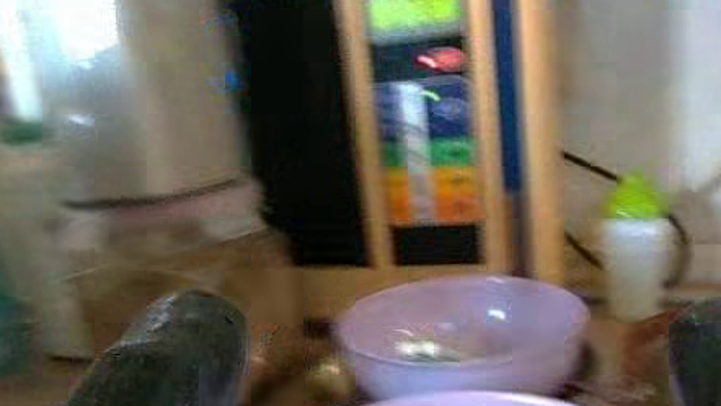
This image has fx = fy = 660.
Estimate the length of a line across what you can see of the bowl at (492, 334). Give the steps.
Actual span: about 13.6 cm
Opposite edges: (338, 340), (581, 332)
Span in the image = sqrt((581 - 338)^2 + (340 - 332)^2) = 243 px
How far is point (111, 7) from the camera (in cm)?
35.1
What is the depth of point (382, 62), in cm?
45.1
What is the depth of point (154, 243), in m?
0.391
